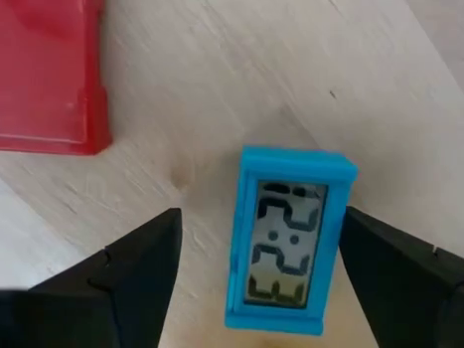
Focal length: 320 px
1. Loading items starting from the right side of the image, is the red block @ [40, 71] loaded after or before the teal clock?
after
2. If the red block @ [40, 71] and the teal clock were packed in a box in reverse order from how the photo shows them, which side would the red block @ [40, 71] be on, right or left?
right
